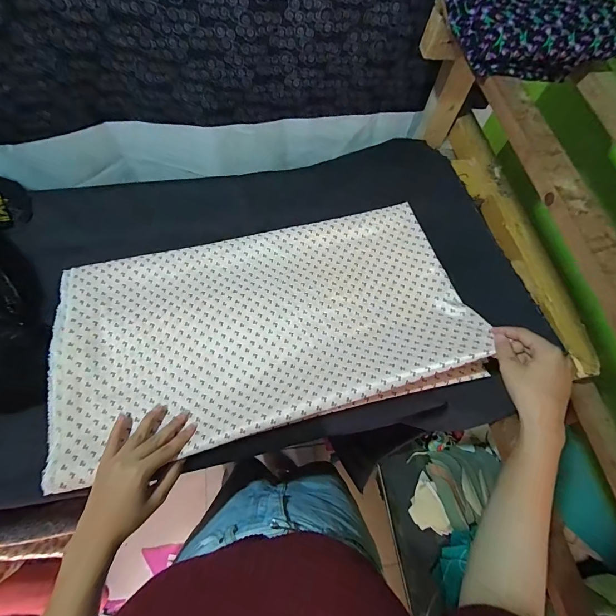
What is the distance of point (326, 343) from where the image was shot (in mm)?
479

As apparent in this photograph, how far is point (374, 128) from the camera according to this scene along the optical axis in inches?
29.84

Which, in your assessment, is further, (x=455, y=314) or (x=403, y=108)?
(x=403, y=108)

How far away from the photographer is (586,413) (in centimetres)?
52.3

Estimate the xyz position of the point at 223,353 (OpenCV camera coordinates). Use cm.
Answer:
(-12.0, 6.4, 46.6)

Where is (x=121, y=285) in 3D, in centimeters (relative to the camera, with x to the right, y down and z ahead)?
(-28.5, -3.5, 49.8)

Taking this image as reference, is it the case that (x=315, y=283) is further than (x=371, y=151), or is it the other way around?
(x=371, y=151)

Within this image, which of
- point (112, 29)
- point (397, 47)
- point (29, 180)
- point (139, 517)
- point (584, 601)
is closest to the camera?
point (139, 517)

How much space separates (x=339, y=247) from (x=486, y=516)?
410 mm

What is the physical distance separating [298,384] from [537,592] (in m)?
0.312

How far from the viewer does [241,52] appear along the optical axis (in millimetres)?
564

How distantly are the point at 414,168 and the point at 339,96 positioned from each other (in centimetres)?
22.0

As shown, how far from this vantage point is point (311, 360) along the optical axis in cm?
46.4

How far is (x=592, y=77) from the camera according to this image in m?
0.434

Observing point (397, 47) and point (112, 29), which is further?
point (397, 47)

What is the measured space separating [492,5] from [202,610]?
0.705m

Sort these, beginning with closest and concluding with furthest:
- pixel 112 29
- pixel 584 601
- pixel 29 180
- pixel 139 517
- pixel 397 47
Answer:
pixel 139 517 → pixel 584 601 → pixel 112 29 → pixel 397 47 → pixel 29 180

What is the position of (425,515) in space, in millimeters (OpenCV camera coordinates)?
(224, 397, 627)

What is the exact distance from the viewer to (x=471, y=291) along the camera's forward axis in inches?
23.06

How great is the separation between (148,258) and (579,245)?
0.562 meters

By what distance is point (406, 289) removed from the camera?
1.716ft

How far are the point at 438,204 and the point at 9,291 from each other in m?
0.709

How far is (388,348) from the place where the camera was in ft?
1.501
